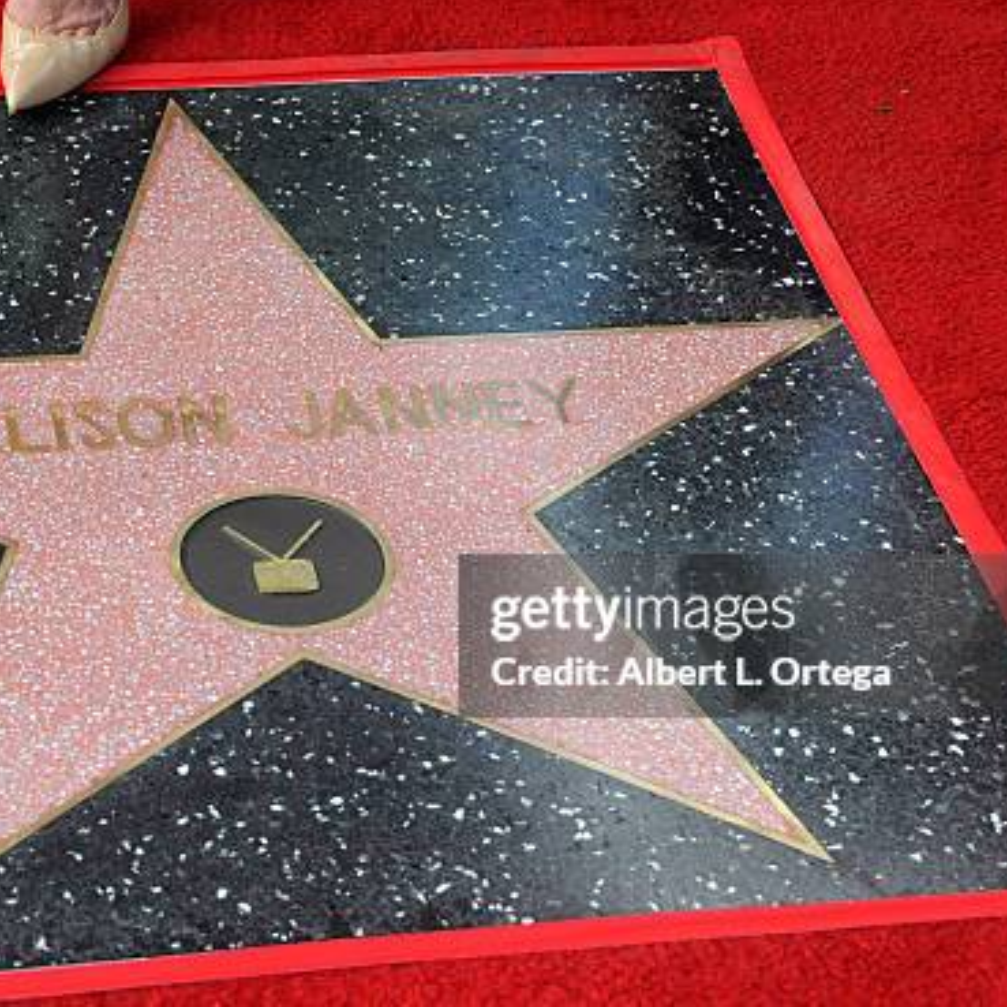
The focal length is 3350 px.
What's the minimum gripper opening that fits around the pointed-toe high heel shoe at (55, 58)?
About 0.08 m.

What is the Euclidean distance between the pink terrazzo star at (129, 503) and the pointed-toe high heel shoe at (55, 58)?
About 0.50 m.

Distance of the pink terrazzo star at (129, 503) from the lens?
About 2.30 m.

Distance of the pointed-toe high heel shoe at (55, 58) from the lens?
About 2.65 m.

